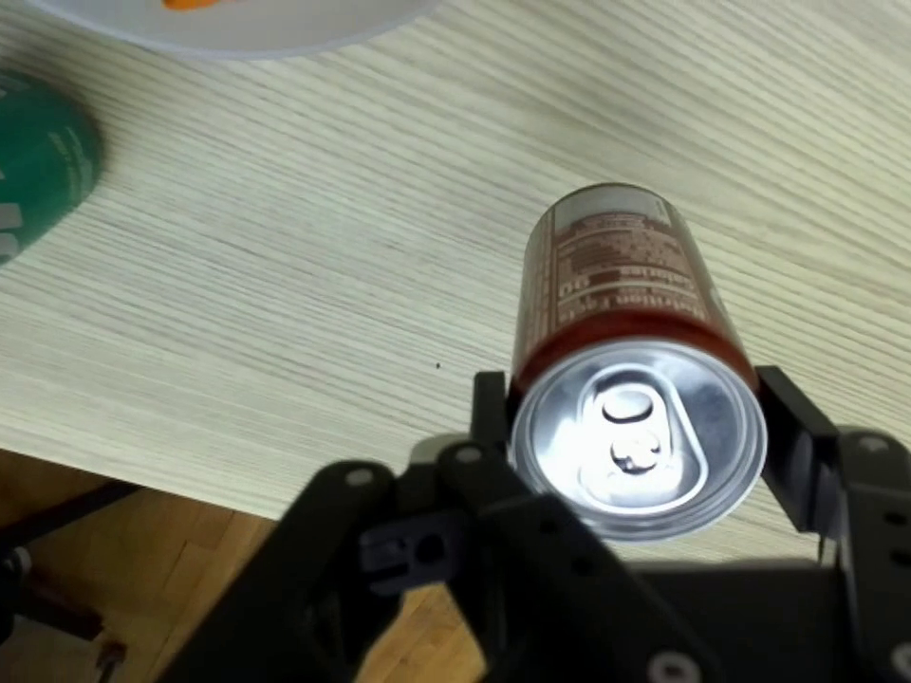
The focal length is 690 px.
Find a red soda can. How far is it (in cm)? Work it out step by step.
Location: (640, 437)
Edge pixels: (514, 361), (751, 364)
Size in the image = √((751 - 514)² + (364 - 361)²) = 237 px
Actual size ≈ 4.9 cm
Distance from the camera = focal length × actual size / size in the image = 690 × 4.9 / 237 = 14.3 cm
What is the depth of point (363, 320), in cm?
31.9
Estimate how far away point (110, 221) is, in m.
0.288
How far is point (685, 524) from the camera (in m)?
0.150
